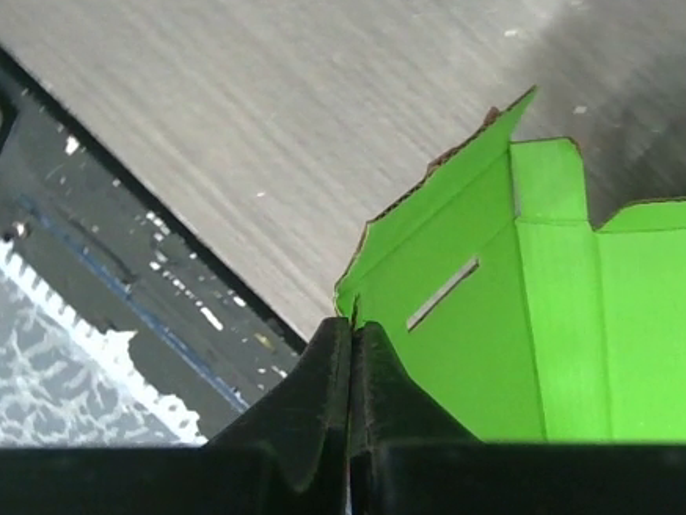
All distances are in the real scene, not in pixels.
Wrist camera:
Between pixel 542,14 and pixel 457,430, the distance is 0.171 metres.
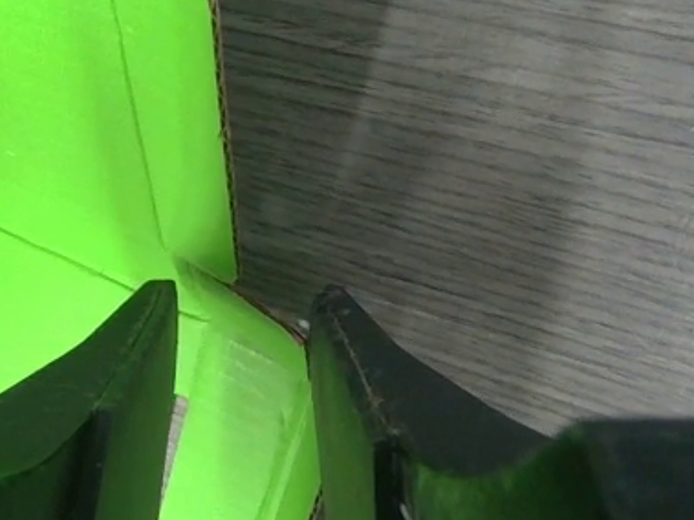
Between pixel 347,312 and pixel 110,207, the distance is 0.062 metres.
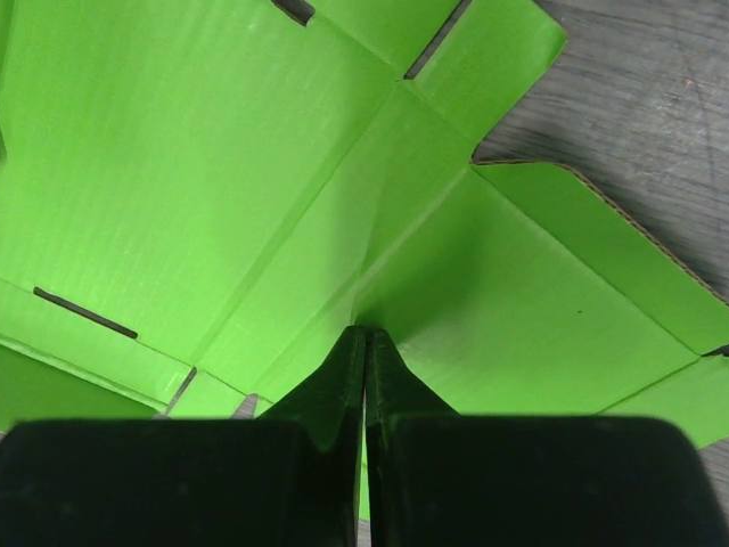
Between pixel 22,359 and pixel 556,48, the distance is 0.190 metres.
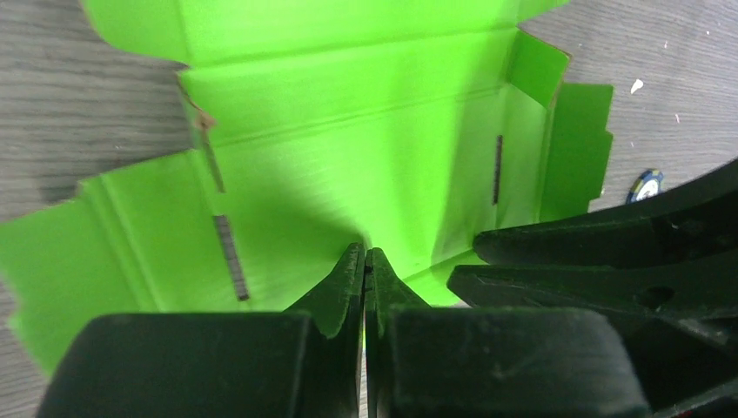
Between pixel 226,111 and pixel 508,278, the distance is 0.115 metres.
